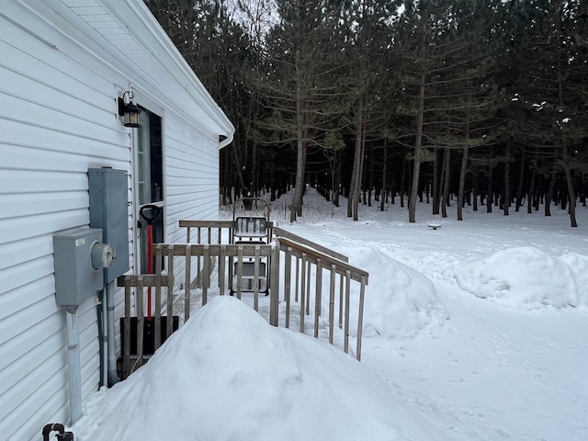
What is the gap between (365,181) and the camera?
2827cm

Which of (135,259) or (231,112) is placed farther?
(231,112)

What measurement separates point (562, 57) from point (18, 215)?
1884 cm

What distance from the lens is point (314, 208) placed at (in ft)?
75.2

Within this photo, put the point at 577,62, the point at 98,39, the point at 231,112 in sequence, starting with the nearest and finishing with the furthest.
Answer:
1. the point at 98,39
2. the point at 577,62
3. the point at 231,112

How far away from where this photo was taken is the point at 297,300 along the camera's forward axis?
5.21 meters

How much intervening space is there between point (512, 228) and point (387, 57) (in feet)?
30.4

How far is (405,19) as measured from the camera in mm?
15914

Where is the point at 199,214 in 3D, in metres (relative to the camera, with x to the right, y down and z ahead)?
(-1.82, -0.12, 7.07)

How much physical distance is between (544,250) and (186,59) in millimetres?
16955

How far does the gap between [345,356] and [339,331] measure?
106cm

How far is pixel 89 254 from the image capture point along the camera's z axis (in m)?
2.40

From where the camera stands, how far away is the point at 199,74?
58.2 feet

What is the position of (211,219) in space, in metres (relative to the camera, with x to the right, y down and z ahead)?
(-1.93, -0.03, 8.60)

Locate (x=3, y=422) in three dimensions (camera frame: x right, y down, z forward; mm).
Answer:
(-1409, 977, 1774)

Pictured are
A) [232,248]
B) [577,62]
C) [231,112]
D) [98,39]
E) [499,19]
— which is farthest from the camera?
[231,112]

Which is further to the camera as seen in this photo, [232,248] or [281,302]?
[281,302]

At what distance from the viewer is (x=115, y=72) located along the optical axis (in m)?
3.21

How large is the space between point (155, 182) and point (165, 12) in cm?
1600

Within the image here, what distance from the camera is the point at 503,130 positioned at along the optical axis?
16281mm

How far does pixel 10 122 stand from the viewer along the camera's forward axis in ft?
6.09

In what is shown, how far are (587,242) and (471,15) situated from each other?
10874 mm

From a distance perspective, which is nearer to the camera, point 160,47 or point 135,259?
point 160,47
